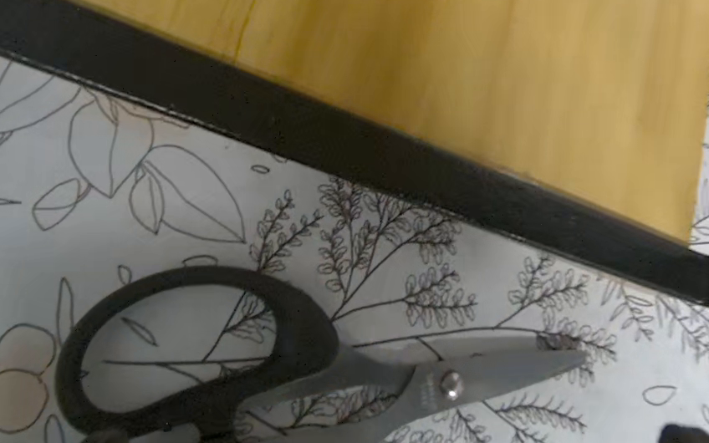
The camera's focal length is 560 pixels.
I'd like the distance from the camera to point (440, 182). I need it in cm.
12.1 cm

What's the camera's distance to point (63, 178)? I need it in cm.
11.2 cm

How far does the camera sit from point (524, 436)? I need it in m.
0.142 m

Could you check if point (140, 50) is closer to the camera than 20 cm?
yes

